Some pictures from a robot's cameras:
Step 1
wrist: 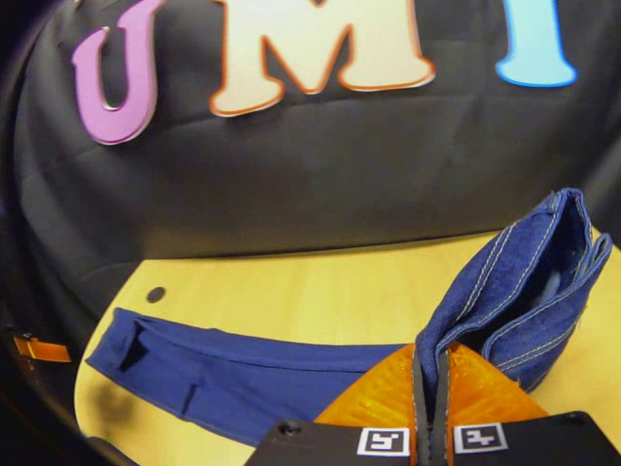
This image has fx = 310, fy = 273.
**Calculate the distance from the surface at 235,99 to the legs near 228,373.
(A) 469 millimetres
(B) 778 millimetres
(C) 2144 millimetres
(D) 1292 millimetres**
A

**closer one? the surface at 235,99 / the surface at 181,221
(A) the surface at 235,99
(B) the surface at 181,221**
A

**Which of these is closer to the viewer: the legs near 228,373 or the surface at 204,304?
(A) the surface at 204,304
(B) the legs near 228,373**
B

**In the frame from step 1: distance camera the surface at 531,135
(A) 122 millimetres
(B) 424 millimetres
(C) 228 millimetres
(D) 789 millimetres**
B

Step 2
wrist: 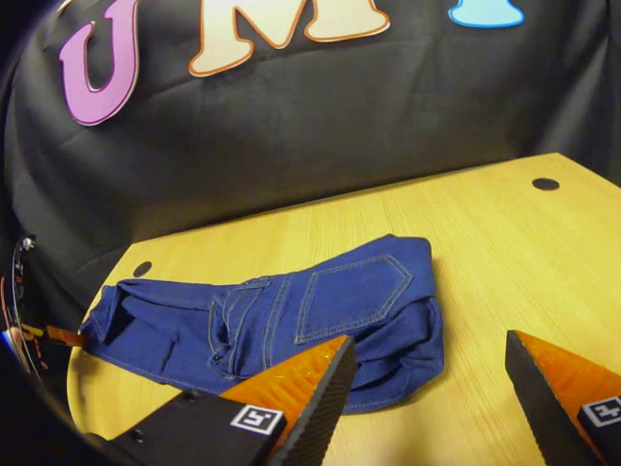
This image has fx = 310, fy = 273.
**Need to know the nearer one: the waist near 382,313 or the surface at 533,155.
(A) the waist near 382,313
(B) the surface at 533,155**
A

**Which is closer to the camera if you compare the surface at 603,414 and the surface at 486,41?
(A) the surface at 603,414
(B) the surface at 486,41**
A

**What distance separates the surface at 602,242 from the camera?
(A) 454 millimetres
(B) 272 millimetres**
B

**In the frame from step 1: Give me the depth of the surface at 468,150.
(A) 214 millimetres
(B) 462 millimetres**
B

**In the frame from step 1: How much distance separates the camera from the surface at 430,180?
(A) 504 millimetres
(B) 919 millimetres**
A

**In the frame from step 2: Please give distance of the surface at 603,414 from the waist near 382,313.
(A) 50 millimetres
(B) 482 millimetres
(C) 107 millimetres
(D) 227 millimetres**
D

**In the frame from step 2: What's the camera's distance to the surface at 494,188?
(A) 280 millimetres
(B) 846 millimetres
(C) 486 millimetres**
C

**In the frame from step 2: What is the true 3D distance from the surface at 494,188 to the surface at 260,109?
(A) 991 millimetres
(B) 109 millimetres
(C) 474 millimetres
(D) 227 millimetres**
C

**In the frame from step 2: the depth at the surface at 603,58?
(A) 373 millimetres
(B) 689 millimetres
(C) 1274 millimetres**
A

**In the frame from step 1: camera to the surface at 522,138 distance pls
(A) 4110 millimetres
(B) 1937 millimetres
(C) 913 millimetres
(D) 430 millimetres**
D

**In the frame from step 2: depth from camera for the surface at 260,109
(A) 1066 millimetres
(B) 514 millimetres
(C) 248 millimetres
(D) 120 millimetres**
B

